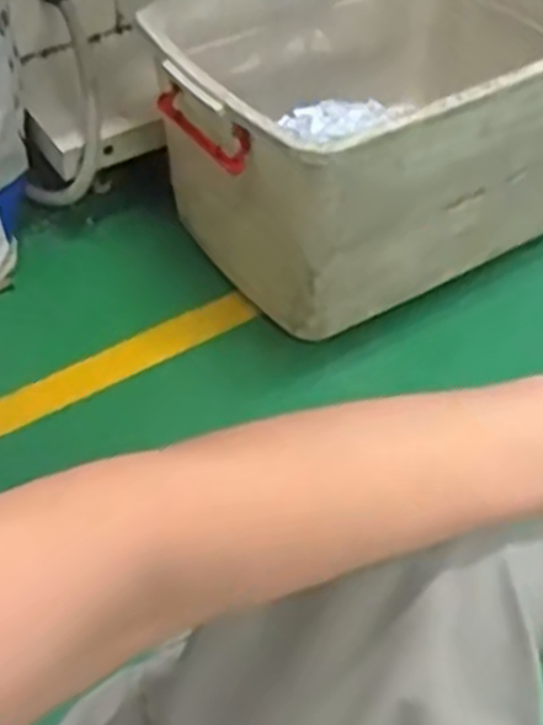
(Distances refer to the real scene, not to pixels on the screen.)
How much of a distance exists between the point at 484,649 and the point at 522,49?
111.0 cm

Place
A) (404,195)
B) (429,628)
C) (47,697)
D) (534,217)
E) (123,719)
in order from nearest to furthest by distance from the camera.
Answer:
(47,697), (429,628), (123,719), (404,195), (534,217)

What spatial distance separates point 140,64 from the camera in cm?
143.6

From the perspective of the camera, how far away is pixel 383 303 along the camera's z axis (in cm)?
123.6

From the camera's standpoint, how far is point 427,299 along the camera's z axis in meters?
1.283

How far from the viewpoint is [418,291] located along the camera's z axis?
126.4cm

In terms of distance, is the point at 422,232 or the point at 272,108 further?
the point at 272,108

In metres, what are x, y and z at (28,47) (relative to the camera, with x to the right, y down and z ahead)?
(-0.365, -0.474, 1.422)

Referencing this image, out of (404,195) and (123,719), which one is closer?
(123,719)

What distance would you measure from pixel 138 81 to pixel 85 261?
285mm

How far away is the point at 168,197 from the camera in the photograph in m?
1.355

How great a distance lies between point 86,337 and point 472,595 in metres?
1.007

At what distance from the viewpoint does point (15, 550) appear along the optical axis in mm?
319

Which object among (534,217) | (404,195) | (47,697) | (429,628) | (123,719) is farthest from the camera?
(534,217)

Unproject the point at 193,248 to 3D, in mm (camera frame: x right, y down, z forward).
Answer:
(-109, -161, 1362)

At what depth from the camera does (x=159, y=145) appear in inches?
51.88

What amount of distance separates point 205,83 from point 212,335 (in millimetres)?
323

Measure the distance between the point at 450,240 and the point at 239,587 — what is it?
92.9cm

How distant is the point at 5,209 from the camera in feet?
4.133

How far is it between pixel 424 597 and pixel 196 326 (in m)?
0.851

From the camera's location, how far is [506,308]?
4.317 ft

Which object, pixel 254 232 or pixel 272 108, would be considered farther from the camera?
pixel 272 108

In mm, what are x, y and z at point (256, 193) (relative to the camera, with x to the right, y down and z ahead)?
(-16, -189, 1086)
